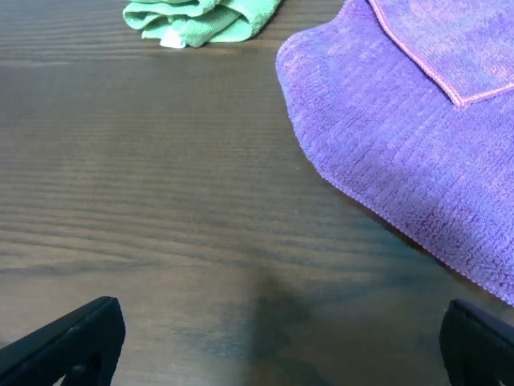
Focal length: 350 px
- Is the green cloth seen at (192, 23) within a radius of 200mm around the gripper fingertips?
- no
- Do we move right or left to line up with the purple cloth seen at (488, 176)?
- right
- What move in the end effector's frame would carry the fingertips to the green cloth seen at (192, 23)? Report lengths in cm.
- 7.1cm left, 7.3cm up and 24.5cm forward
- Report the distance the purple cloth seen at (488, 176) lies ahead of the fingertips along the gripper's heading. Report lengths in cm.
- approx. 11.2cm
